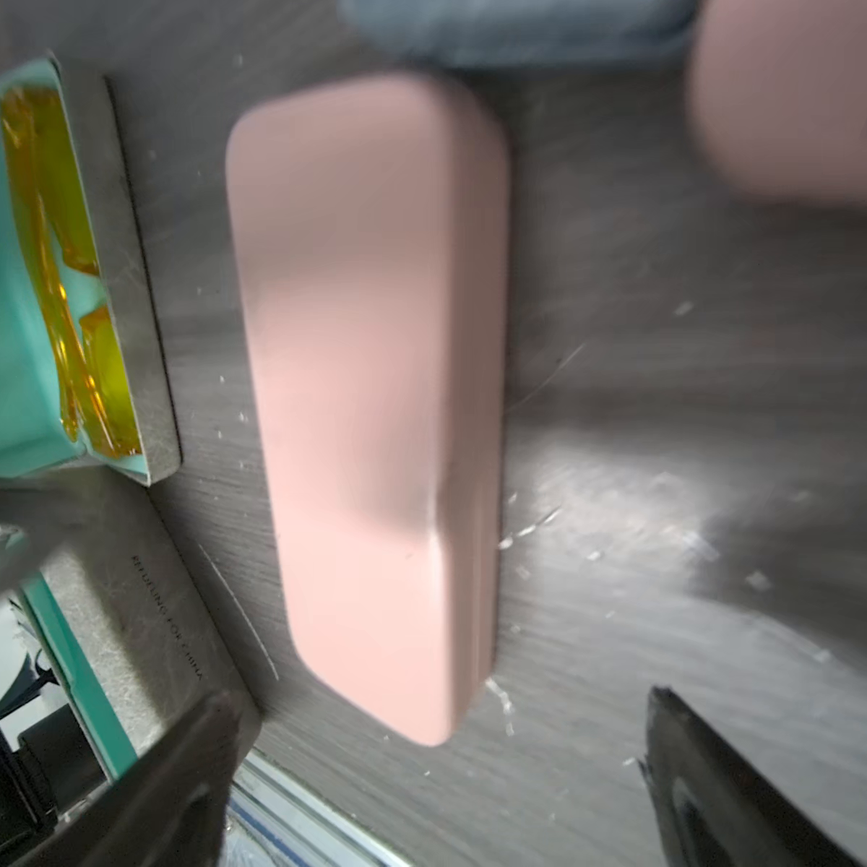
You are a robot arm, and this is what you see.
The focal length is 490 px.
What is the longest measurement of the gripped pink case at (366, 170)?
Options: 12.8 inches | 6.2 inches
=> 6.2 inches
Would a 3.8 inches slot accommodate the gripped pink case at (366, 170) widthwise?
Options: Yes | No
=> Yes
